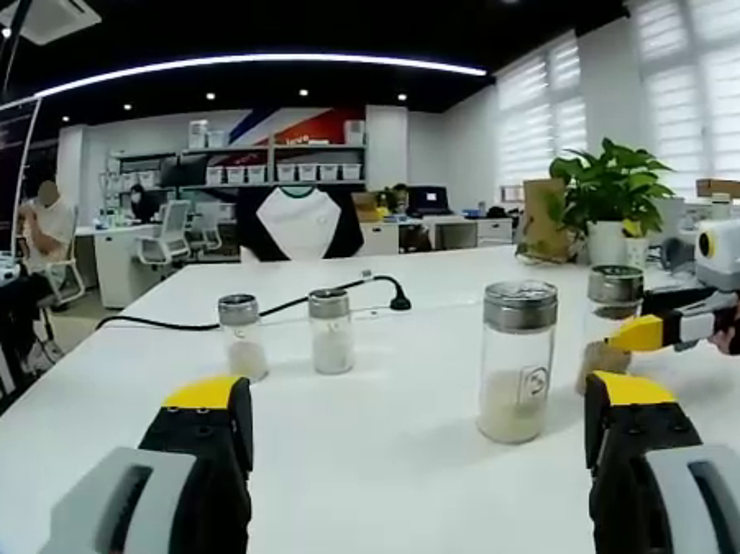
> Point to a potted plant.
<604, 192>
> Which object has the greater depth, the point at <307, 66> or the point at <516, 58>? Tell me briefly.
It would be the point at <307, 66>.
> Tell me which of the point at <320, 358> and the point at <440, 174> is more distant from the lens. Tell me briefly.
The point at <440, 174> is deeper.
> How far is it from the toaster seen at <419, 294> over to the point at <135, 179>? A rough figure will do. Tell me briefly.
I can't tell, because I don't see any toaster.
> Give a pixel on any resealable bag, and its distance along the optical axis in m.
I'd need a view that shows the resealable bag, and this one doesn't.
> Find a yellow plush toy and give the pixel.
I can't see the yellow plush toy here.
